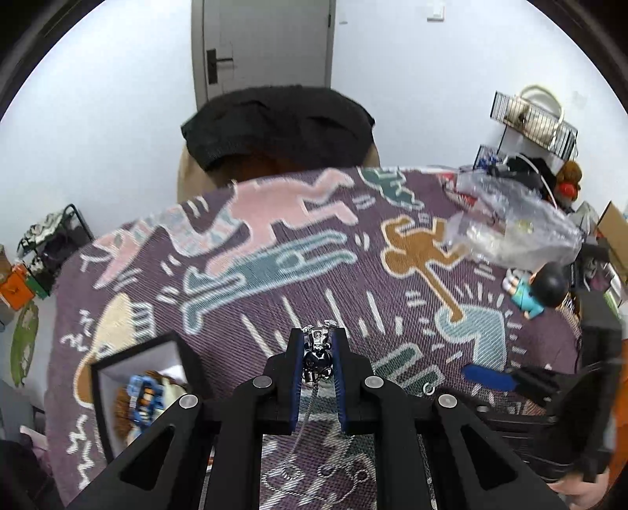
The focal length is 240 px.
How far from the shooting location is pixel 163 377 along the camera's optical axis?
0.17m

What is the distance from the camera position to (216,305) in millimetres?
251

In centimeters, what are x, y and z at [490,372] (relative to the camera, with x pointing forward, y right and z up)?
(16.8, 16.2, -9.2)

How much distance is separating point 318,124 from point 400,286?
43.5cm

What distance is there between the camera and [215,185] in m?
0.48

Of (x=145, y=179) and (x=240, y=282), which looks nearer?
(x=240, y=282)

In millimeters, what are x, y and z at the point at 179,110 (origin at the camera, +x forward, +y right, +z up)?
(1008, -798, 955)

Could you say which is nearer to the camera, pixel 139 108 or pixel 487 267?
pixel 487 267

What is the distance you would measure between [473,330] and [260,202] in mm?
344

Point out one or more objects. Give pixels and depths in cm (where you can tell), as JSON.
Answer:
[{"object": "blue bracelet", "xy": [143, 396]}, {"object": "clear plastic bag", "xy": [510, 224]}, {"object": "small doll", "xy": [536, 292]}, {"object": "black jewelry box", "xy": [143, 355], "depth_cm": 16.1}, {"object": "purple cloth", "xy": [353, 283], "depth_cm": 28.0}]

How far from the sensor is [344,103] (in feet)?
1.66

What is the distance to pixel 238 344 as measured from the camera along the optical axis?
0.731 ft

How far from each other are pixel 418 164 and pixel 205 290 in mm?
1072

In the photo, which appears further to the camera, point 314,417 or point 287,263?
point 287,263

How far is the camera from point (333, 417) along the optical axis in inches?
7.15

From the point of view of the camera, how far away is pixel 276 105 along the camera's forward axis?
1.540 ft

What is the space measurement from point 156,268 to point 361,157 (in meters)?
0.49

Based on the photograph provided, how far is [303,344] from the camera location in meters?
0.10
